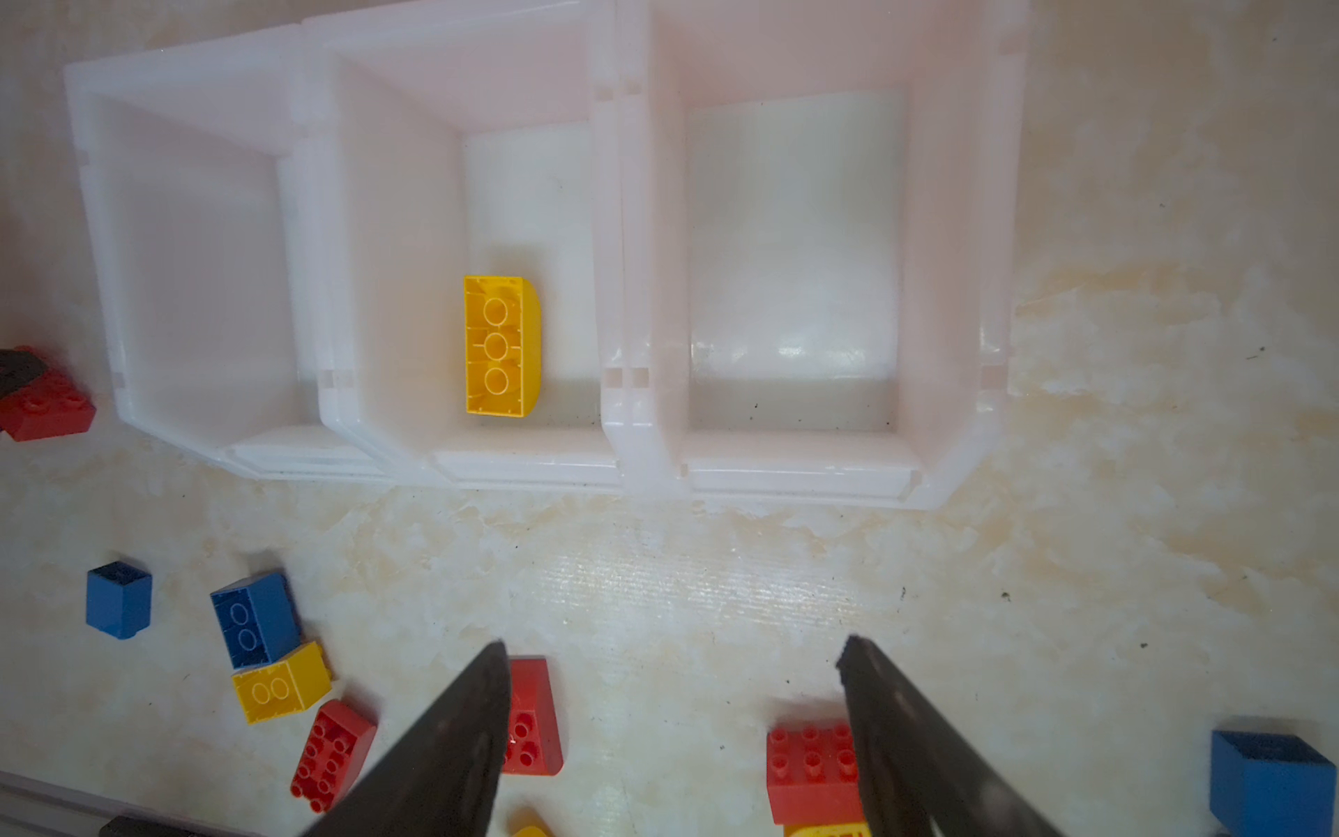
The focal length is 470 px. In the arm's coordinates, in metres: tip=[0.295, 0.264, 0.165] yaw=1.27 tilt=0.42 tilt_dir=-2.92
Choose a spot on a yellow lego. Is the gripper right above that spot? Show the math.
Yellow lego: at (501, 346)
Where the gripper would land: (726, 494)
Gap right in the picture ~ -0.114 m
Gap up in the picture ~ 0.062 m
Picture right, in the arm's axes = (cos(yaw), sin(yaw)) = (cos(1.27), sin(1.27)) = (0.296, 0.955)
Picture up, in the arm's axes = (-sin(yaw), cos(yaw)) = (-0.955, 0.296)
Move = gap right * picture right + gap up * picture up = -0.114 * (0.296, 0.955) + 0.062 * (-0.955, 0.296) = (-0.093, -0.091) m
New position = tip + move = (0.295, 0.264) + (-0.093, -0.091) = (0.202, 0.173) m
Distance to move = sqrt((-0.093)**2 + (-0.091)**2) = 0.130 m
Lined up (within 0.02 m)? 0.130 >= 0.02, so no
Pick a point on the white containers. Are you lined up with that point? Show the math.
White containers: at (528, 464)
Where the gripper would land: (726, 494)
Gap right in the picture ~ -0.090 m
Gap up in the picture ~ 0.011 m
Picture right, in the arm's axes = (cos(yaw), sin(yaw)) = (cos(1.27), sin(1.27)) = (0.296, 0.955)
Picture up, in the arm's axes = (-sin(yaw), cos(yaw)) = (-0.955, 0.296)
Move = gap right * picture right + gap up * picture up = -0.090 * (0.296, 0.955) + 0.011 * (-0.955, 0.296) = (-0.037, -0.083) m
New position = tip + move = (0.295, 0.264) + (-0.037, -0.083) = (0.258, 0.181) m
Distance to move = sqrt((-0.037)**2 + (-0.083)**2) = 0.091 m
Lined up (within 0.02 m)? 0.091 >= 0.02, so no
